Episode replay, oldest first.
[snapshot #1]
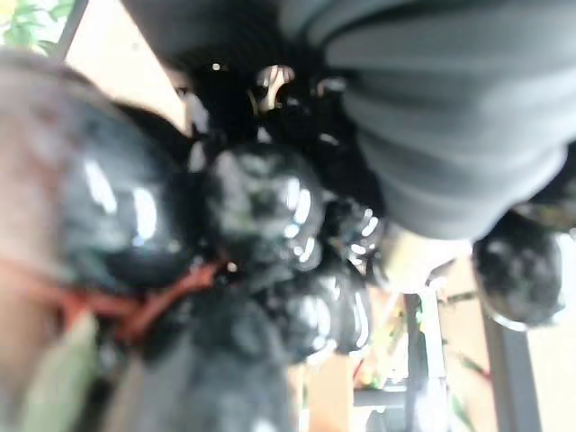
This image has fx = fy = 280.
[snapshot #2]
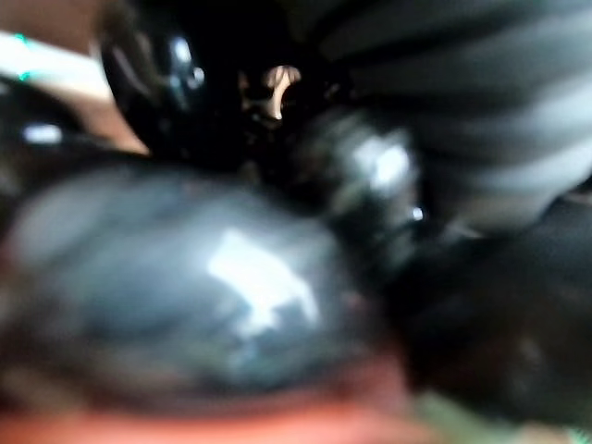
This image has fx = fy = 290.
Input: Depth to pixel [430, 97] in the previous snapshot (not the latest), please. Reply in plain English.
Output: That's 1.8 inches.
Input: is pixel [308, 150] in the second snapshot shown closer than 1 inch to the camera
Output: nope
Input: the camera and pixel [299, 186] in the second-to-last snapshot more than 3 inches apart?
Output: nope
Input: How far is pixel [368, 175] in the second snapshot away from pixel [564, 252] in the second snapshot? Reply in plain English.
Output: Best guess: 2.0 inches.
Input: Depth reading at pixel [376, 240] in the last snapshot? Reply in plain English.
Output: Around 2.7 inches.
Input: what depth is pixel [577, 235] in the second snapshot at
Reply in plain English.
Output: Around 2.8 inches.
